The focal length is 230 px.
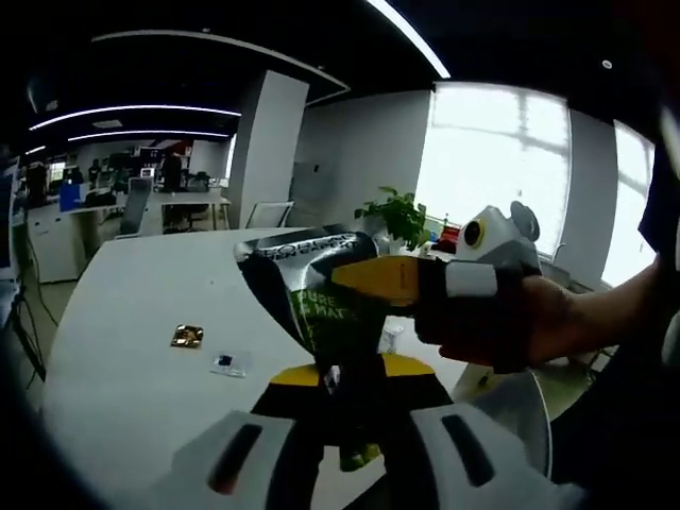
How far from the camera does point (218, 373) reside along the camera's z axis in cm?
28.4

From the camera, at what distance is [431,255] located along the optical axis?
1.298 metres

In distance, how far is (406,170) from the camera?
2.548m

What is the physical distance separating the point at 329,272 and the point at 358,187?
3.057 m

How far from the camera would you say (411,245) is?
3.694 ft

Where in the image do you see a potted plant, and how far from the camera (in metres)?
(402, 215), 1.022 metres

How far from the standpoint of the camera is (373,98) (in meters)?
2.690

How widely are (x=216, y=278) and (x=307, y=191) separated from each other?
10.901 ft

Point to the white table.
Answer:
(128, 393)

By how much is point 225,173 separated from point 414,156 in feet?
16.017

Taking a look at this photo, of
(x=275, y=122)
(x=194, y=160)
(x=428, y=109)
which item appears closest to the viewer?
(x=428, y=109)

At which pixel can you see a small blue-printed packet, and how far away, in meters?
[227, 364], 0.309 meters

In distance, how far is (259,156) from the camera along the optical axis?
2.603m

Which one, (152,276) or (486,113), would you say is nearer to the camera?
(152,276)

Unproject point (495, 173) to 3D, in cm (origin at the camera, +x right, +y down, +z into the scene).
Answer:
(160.7, -85.7, 187.4)

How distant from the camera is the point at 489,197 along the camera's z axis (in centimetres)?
197.5

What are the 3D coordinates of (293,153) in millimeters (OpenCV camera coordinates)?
(-730, -1454, 2950)

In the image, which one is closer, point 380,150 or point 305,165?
point 380,150

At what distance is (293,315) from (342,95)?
396.4 cm

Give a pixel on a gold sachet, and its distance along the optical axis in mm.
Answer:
[187, 337], 335 mm

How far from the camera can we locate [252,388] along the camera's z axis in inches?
11.01
